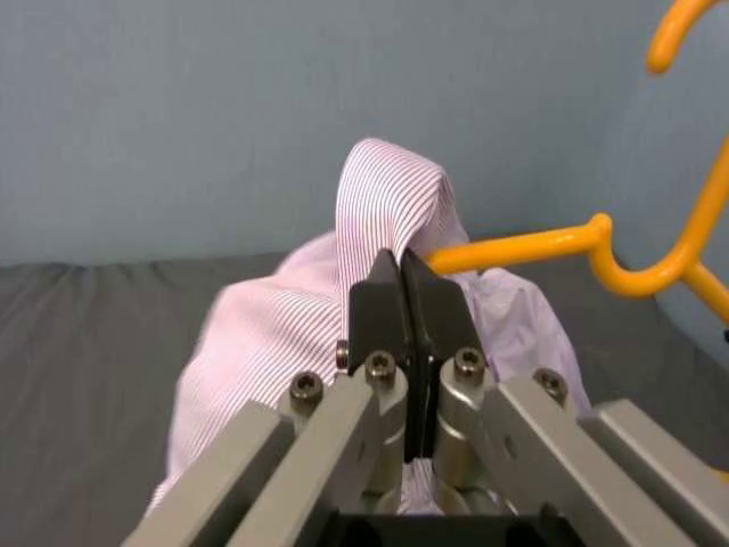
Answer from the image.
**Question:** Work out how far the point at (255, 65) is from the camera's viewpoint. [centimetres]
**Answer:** 51.1 centimetres

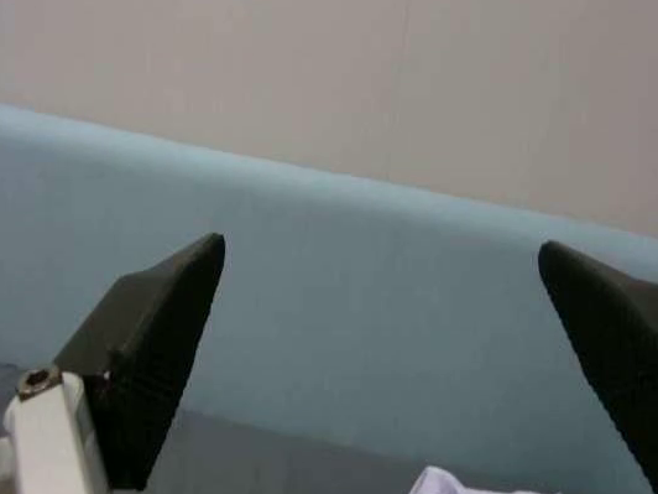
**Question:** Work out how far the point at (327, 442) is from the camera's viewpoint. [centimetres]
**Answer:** 73.4 centimetres

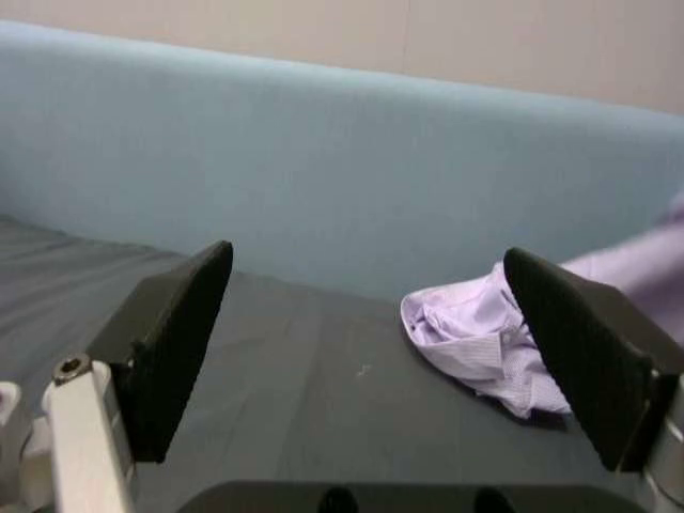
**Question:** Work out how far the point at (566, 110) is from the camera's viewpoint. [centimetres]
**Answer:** 68.0 centimetres

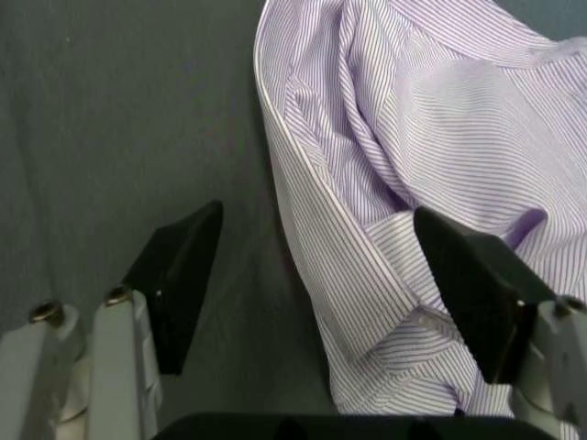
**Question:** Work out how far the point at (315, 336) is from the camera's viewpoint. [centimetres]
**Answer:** 18.8 centimetres

